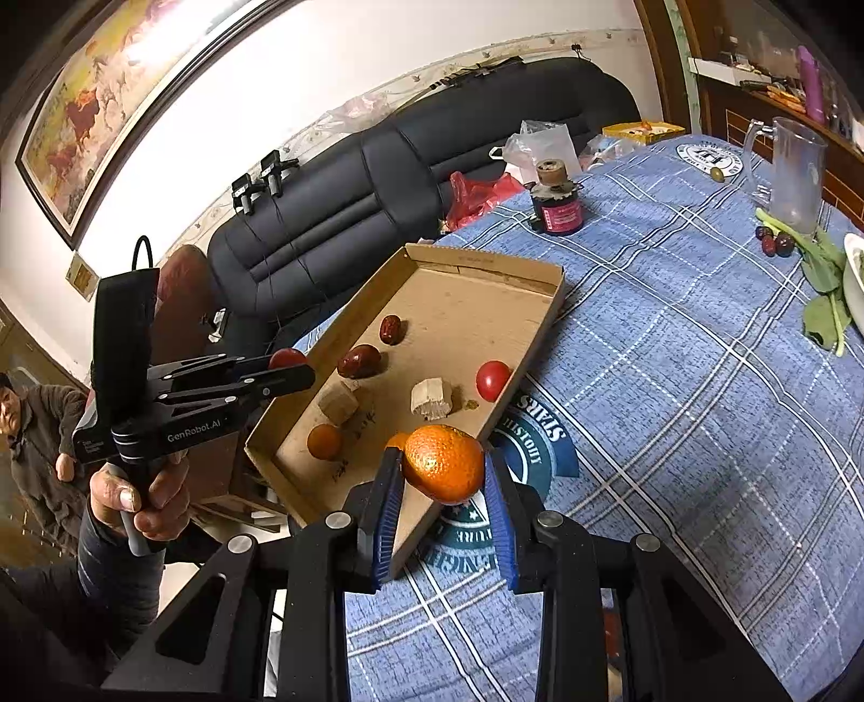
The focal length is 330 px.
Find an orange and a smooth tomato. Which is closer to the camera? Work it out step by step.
Orange: at (442, 464), depth ~ 11.1 cm
Smooth tomato: at (493, 373), depth ~ 25.2 cm
Comparison: 11.1 < 25.2
Answer: orange
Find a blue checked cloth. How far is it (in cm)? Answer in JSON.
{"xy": [718, 432], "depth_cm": 17.7}
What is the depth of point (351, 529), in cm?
7.2
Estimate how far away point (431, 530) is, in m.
0.23
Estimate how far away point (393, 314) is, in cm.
37.2
